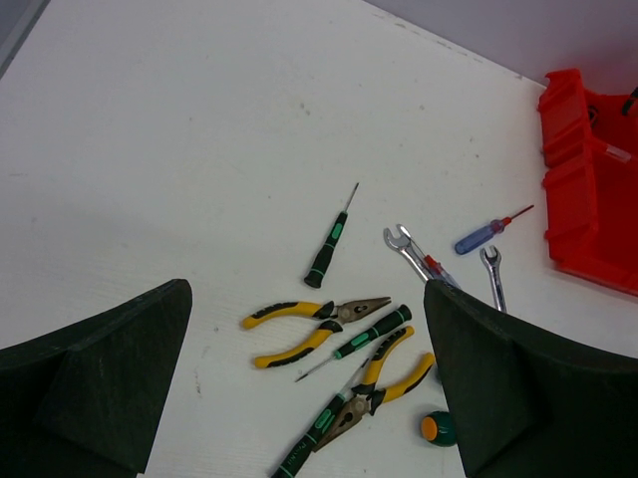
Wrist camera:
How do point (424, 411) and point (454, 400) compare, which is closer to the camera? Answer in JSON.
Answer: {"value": "point (454, 400)"}
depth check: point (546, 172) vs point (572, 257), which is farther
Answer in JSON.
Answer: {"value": "point (546, 172)"}
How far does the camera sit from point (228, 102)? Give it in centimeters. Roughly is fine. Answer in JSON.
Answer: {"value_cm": 45}
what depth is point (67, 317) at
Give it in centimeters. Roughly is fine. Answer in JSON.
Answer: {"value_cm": 33}
